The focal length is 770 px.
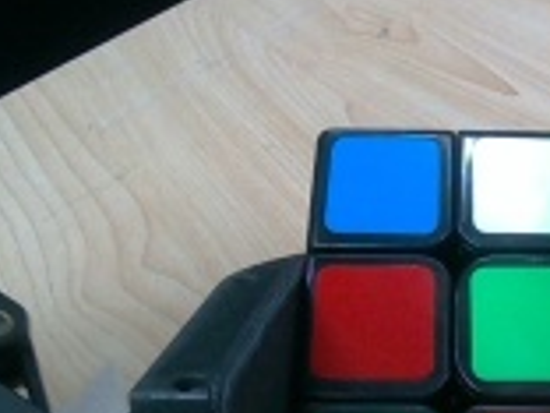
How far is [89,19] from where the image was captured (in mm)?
617

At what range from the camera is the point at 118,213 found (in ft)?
1.133

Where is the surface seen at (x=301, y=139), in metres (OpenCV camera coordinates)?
(0.013, -0.028, 0.339)

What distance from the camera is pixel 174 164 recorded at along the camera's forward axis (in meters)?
0.359

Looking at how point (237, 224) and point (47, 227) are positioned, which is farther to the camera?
point (47, 227)

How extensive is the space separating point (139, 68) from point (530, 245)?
1.241ft

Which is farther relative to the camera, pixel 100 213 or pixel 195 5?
pixel 195 5

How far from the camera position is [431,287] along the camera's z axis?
82 mm

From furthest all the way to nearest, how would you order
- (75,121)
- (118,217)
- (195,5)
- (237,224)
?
(195,5)
(75,121)
(118,217)
(237,224)

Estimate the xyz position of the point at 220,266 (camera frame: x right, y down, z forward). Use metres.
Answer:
(-0.019, 0.023, 0.296)

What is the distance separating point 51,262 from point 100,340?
5.8 centimetres

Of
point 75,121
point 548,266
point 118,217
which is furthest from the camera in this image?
point 75,121

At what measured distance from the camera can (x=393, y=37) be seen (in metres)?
0.379

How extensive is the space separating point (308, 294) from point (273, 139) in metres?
0.265

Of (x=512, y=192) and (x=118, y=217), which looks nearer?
(x=512, y=192)

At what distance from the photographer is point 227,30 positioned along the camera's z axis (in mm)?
440

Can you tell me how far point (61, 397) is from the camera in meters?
0.275

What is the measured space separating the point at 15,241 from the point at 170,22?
0.567ft

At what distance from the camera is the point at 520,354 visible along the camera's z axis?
0.249 ft

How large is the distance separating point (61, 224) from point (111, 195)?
0.076 feet

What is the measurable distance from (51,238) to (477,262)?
0.290m

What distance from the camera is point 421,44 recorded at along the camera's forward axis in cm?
36.6

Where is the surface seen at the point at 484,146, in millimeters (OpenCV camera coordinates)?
(25, -7, 89)
